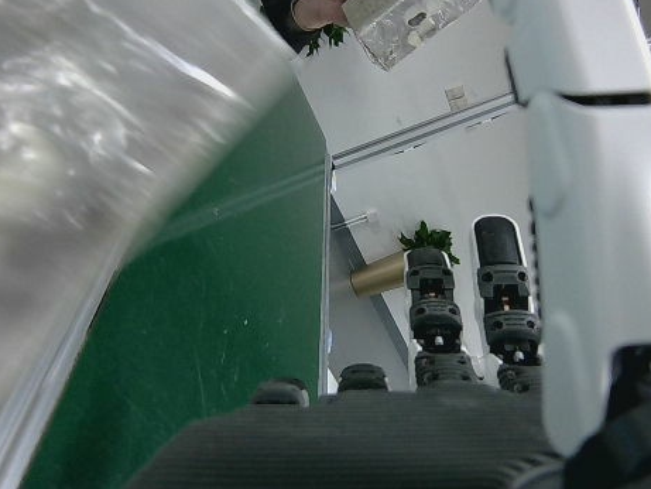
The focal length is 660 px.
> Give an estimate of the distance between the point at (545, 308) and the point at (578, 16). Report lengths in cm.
3.7cm
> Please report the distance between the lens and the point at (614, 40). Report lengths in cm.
7.8cm
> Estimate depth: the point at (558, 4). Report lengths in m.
0.081m
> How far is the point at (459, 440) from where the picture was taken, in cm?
8.9cm
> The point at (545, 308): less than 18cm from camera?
yes
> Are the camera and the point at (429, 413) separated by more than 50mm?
yes
